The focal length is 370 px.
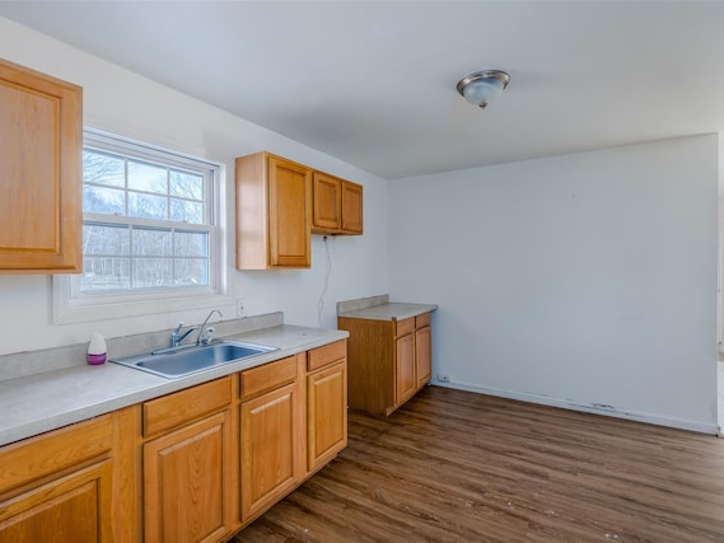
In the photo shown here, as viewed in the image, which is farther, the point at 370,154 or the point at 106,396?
the point at 370,154

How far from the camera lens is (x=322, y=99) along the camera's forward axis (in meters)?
2.33

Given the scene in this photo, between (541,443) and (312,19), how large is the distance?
3126 mm

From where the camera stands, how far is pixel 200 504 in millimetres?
1578

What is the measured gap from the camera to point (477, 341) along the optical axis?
3.98 metres

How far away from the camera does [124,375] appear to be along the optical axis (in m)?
1.55

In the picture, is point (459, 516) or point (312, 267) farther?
point (312, 267)

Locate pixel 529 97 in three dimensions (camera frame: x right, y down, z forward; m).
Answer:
(1.04, -1.09, 2.35)

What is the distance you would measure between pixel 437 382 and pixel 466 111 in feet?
9.47

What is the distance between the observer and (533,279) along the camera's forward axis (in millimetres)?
3711

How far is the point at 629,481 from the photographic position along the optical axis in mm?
2376

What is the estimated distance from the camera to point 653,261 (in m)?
3.24

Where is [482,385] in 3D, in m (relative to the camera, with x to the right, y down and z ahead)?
(1.26, 1.20, 3.95)

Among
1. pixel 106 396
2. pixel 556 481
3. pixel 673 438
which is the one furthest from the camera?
pixel 673 438

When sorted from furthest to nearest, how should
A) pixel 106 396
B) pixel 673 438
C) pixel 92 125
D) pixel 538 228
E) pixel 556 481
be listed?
1. pixel 538 228
2. pixel 673 438
3. pixel 556 481
4. pixel 92 125
5. pixel 106 396

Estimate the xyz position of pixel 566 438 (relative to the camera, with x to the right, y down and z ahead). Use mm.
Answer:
(1590, 1298, 2945)

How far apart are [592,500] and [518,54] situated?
97.5 inches

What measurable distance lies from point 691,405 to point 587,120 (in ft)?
8.11

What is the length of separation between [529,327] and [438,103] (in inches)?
94.6

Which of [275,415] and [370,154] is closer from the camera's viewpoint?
[275,415]

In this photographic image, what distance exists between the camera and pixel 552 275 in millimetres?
3626

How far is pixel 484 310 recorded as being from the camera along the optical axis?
13.0 ft

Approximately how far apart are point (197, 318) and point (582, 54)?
8.38ft
